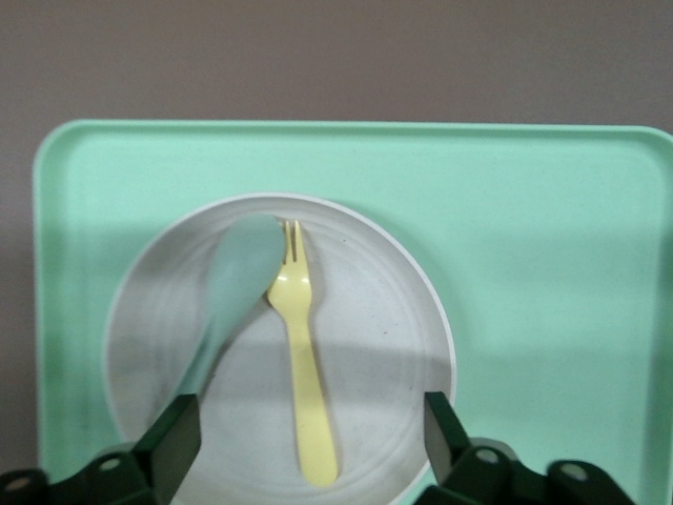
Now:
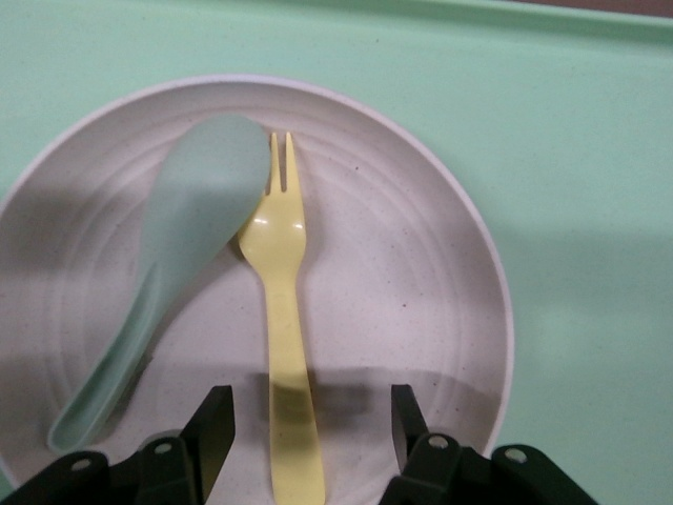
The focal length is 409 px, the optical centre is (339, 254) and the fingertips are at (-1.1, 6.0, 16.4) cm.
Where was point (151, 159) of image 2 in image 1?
[209, 243]
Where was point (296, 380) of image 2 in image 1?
[311, 388]
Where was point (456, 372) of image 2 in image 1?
[424, 379]
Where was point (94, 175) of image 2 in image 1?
[173, 255]
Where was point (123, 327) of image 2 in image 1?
[196, 355]
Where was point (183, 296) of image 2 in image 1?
[234, 332]
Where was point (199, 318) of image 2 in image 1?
[245, 346]
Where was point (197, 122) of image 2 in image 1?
[236, 219]
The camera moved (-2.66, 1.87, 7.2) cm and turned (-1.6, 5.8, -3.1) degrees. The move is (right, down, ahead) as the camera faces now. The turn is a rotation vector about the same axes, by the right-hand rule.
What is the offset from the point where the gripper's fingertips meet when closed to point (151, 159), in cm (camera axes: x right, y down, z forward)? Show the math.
Match in image 1: (209, 243)
Lens distortion: small
Corrected for the turn = (209, 243) rotated by (1.6, -5.8, 3.1) degrees = (163, 222)
Parallax in y = 222 − 159 = 63 px
Pixels from centre = 222 − 254 = -32 px
Depth = (focal length × move down − pixels from centre × move ahead) ÷ parallax = (409 × 1.87 − (-32) × 7.2) ÷ 63 = (764.83 − (-230.4)) ÷ 63 = 995.23 ÷ 63 = 15.8 cm
Right of the camera = (x − centre x) × depth ÷ focal length = (151 − 339) × 15.8 ÷ 409 = -7.3 cm
Down from the camera = (y − centre y) × depth ÷ focal length = (159 − 254) × 15.8 ÷ 409 = -3.7 cm
From the fingertips = (right, down, depth) − fingertips = (-7.3, -3.7, 15.8) − (-1.1, 6.0, 16.4) = (-6.2, -9.7, -0.6) cm
If I closed now, would that point be between the fingertips? no
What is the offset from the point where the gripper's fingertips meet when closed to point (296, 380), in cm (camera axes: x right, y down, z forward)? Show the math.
Match in image 1: (311, 388)
Lens distortion: small
Corrected for the turn = (311, 388) rotated by (1.6, -5.8, 3.1) degrees = (262, 374)
Parallax in x = 262 − 296 = -34 px
Pixels from centre = 262 − 339 = -77 px
Depth = (focal length × move right − pixels from centre × move ahead) ÷ parallax = (409 × (-2.66) − (-77) × 7.2) ÷ (-34) = (-1087.94 − (-554.4)) ÷ (-34) = -533.54 ÷ (-34) = 15.7 cm
Right of the camera = (x − centre x) × depth ÷ focal length = (296 − 339) × 15.7 ÷ 409 = -1.7 cm
Down from the camera = (y − centre y) × depth ÷ focal length = (380 − 254) × 15.7 ÷ 409 = 4.8 cm
From the fingertips = (right, down, depth) − fingertips = (-1.7, 4.8, 15.7) − (-1.1, 6.0, 16.4) = (-0.6, -1.2, -0.7) cm
If I closed now, would that point be between the fingertips? maybe
